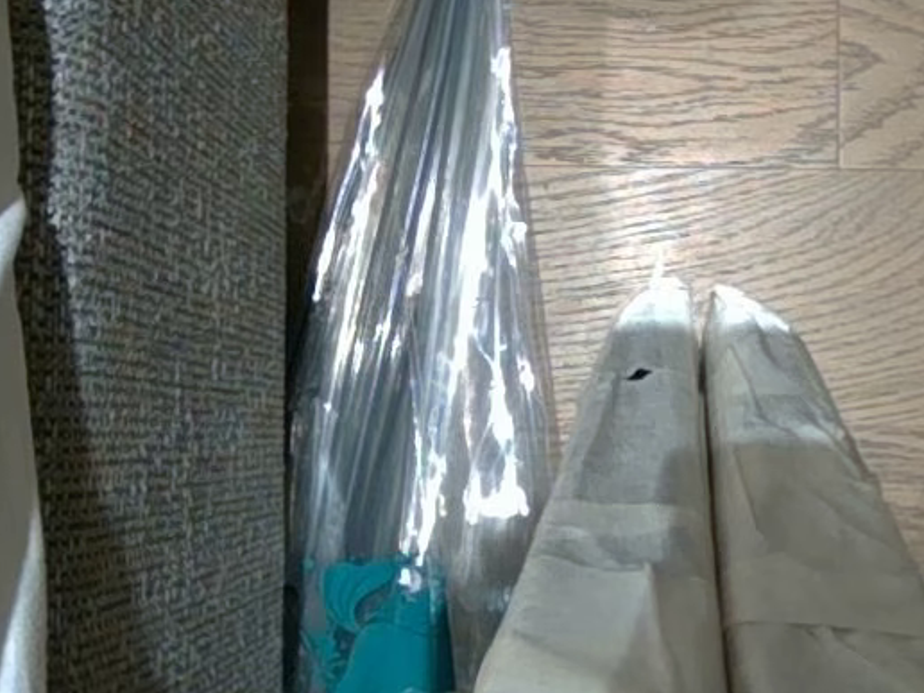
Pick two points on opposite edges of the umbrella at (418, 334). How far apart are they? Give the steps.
Real size ≈ 11.0 cm
Opposite edges: (306, 333), (539, 337)
Size in pixels = √((539 − 306)² + (337 − 333)²) = 233 px
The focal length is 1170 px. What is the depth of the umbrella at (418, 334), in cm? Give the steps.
Distance = focal length × real size ÷ size in pixels = 1170 × 11.0 ÷ 233 = 55.2 cm
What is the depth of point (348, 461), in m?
0.520
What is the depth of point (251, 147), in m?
0.432
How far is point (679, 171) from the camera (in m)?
0.594
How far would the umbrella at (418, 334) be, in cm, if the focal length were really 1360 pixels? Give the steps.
Distance = focal length × real size ÷ size in pixels = 1360 × 11.0 ÷ 233 = 64.2 cm
